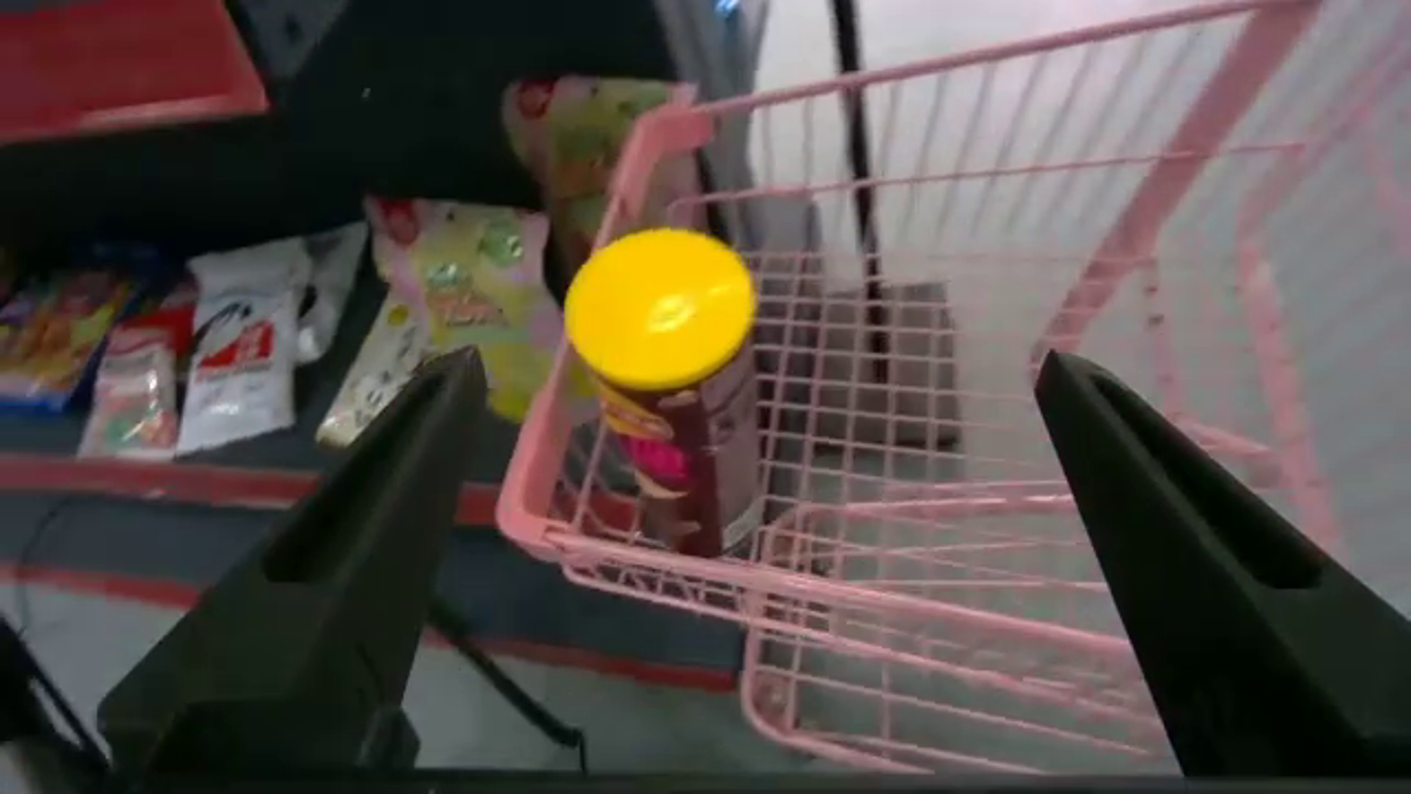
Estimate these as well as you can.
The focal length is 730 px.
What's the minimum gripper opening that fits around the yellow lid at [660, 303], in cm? 7.1
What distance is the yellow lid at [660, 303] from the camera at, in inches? 10.8
